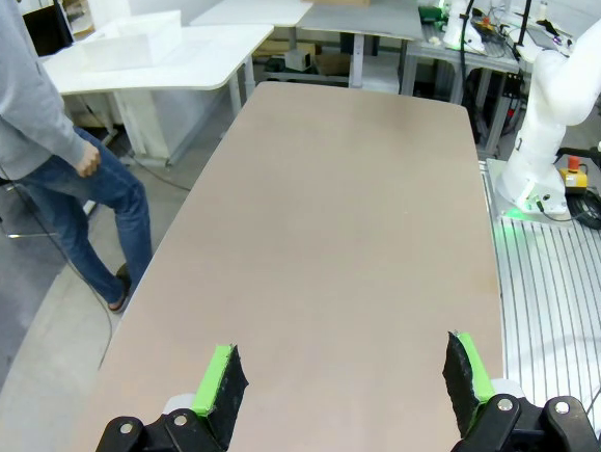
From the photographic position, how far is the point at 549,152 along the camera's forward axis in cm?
75.4

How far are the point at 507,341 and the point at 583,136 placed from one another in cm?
288.3

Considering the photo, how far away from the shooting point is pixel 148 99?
1.984 m

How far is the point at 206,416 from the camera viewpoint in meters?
0.094

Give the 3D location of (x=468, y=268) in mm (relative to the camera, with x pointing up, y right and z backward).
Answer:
(-72, 290, -604)

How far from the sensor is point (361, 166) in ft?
2.601

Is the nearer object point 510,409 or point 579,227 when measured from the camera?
point 510,409

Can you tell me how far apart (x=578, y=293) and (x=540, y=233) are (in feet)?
0.631

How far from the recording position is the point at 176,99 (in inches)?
87.06

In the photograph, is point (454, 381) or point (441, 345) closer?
point (454, 381)

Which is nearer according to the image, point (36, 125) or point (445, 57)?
point (36, 125)

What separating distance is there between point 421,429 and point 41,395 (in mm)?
1596

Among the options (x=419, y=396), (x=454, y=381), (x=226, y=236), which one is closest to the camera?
(x=454, y=381)

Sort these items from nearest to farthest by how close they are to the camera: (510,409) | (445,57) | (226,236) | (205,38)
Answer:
(510,409)
(226,236)
(205,38)
(445,57)

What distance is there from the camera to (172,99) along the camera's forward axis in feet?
7.121

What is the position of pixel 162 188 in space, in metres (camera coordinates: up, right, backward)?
(0.227, -0.829, -2.160)

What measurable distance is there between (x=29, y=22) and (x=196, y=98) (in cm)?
127.6

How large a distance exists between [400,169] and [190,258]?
1.523 feet

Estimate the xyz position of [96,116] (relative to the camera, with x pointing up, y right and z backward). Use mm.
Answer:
(839, -1557, -2508)

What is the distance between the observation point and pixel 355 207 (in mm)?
710

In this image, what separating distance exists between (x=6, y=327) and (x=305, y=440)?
185.5cm

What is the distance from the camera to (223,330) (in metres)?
0.541

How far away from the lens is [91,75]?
4.160ft
